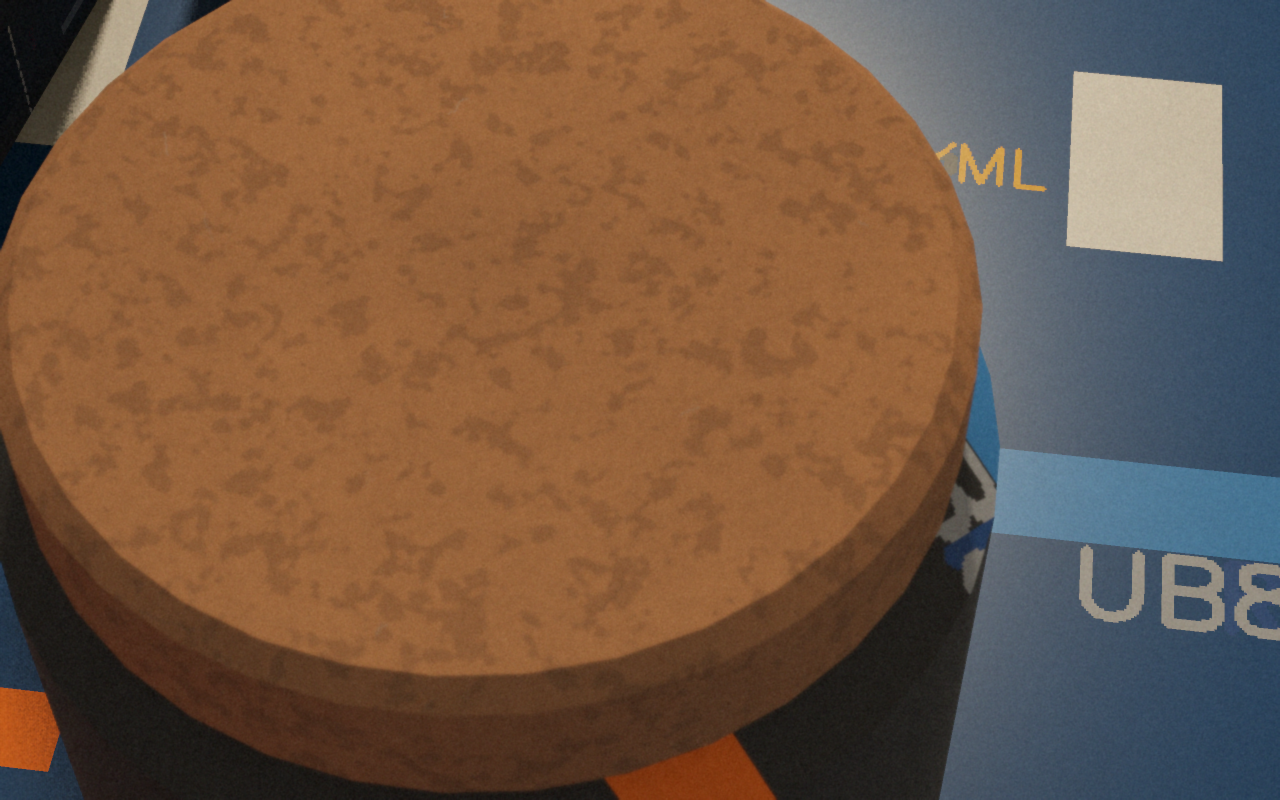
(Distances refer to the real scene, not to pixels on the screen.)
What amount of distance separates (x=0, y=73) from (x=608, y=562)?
0.246m

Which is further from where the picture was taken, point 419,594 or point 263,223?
point 263,223

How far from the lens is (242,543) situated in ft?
0.601

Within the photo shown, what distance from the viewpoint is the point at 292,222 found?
20.1 cm

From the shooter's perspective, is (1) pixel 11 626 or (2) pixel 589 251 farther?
(1) pixel 11 626

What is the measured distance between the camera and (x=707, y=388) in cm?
19.1

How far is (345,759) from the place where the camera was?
0.604 feet

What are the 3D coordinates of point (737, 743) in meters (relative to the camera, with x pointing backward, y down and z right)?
(-0.192, 0.025, 0.007)

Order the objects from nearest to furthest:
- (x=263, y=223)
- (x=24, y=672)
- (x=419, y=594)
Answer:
(x=419, y=594) → (x=263, y=223) → (x=24, y=672)

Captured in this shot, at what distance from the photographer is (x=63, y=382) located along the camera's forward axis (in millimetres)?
192

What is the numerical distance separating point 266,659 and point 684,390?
3.7 centimetres

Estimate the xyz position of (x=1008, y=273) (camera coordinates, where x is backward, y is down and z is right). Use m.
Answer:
(-0.395, -0.019, 0.056)

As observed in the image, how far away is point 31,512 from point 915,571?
0.067m

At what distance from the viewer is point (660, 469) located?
187mm

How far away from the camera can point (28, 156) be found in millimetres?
410

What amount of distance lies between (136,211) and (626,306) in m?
0.039

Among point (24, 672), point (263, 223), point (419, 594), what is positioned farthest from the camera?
point (24, 672)

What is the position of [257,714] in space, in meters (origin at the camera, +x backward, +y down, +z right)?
(-0.183, 0.022, -0.027)

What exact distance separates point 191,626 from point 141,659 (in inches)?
0.40

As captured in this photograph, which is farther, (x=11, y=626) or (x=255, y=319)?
(x=11, y=626)

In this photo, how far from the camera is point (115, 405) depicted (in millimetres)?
190

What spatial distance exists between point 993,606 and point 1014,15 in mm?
116

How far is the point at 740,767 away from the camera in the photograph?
0.192m
